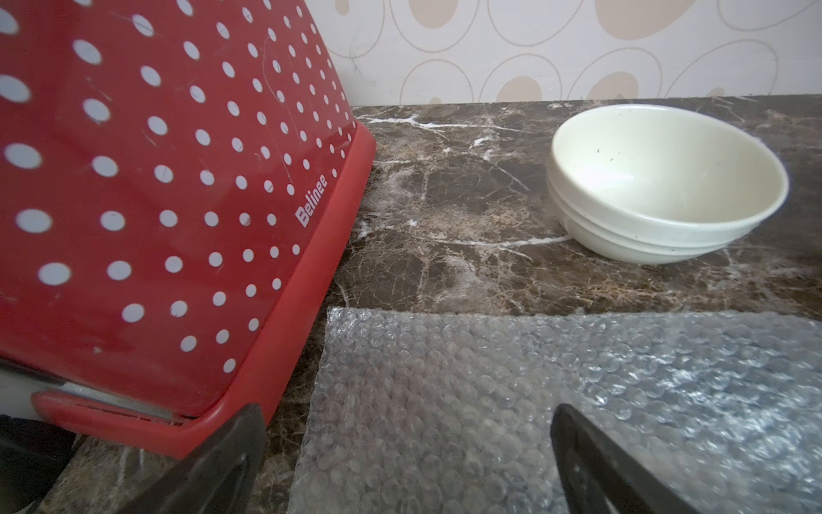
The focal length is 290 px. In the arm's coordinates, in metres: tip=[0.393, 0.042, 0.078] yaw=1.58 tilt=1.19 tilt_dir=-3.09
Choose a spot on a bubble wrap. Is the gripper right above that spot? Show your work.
Bubble wrap: pixel (438, 393)
Going straight down, the gripper lands at: (422, 457)
Error right in the picture ≈ 0.010 m
Error up in the picture ≈ 0.028 m
Picture right, in the arm's axes = (cos(yaw), sin(yaw)) = (cos(1.58), sin(1.58)) = (-0.009, 1.000)
Picture up, in the arm's axes = (-sin(yaw), cos(yaw)) = (-1.000, -0.009)
Move = error right × picture right + error up × picture up = 0.010 × (-0.009, 1.000) + 0.028 × (-1.000, -0.009) = (-0.028, 0.010) m
Target = tip + move = (0.393, 0.042) + (-0.028, 0.010) = (0.365, 0.052) m
Length of the move = √((-0.028)² + 0.010²) = 0.030 m
Lined up (within 0.02 m)? 0.030 ≥ 0.02, so no
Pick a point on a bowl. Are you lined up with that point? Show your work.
Bowl: pixel (663, 183)
Going straight down, the gripper lands at: (422, 457)
Error right in the picture ≈ 0.181 m
Error up in the picture ≈ 0.147 m
Picture right, in the arm's axes = (cos(yaw), sin(yaw)) = (cos(1.58), sin(1.58)) = (-0.009, 1.000)
Picture up, in the arm's axes = (-sin(yaw), cos(yaw)) = (-1.000, -0.009)
Move = error right × picture right + error up × picture up = 0.181 × (-0.009, 1.000) + 0.147 × (-1.000, -0.009) = (-0.149, 0.180) m
Target = tip + move = (0.393, 0.042) + (-0.149, 0.180) = (0.244, 0.222) m
Length of the move = √((-0.149)² + 0.180²) = 0.234 m
Lined up (within 0.02 m)? 0.234 ≥ 0.02, so no
